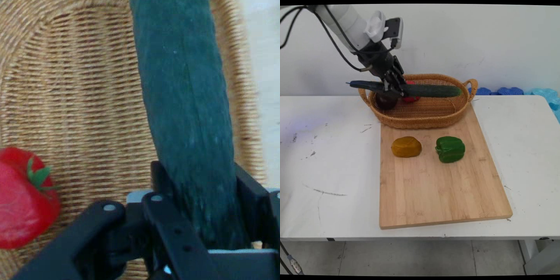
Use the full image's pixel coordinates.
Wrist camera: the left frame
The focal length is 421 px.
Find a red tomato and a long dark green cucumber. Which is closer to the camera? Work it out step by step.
Red tomato: at (8, 198), depth ≈ 30.6 cm
Long dark green cucumber: at (184, 94), depth ≈ 15.9 cm
Comparison: 15.9 < 30.6
Closer to the camera: long dark green cucumber
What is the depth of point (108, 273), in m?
0.136
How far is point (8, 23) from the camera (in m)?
0.382
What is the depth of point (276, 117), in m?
0.336
